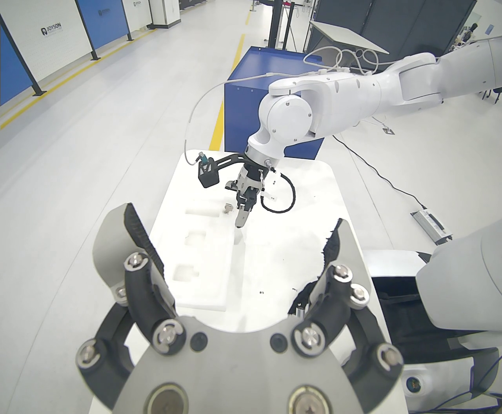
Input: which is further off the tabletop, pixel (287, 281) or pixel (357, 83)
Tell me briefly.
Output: Pixel (357, 83) is higher.
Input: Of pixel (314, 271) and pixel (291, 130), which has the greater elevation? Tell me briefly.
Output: Pixel (291, 130) is higher.
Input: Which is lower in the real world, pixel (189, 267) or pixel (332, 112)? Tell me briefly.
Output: It's pixel (189, 267).
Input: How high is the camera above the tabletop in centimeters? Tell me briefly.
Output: The camera is at 46.0cm.
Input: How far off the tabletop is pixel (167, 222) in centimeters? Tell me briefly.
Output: Its height is 3.4cm.
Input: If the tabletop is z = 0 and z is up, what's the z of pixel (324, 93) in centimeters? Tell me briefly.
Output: It's 35.2cm up.
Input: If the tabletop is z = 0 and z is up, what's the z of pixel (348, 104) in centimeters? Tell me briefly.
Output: It's 33.7cm up.
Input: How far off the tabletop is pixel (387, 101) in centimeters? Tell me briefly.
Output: Its height is 34.5cm.
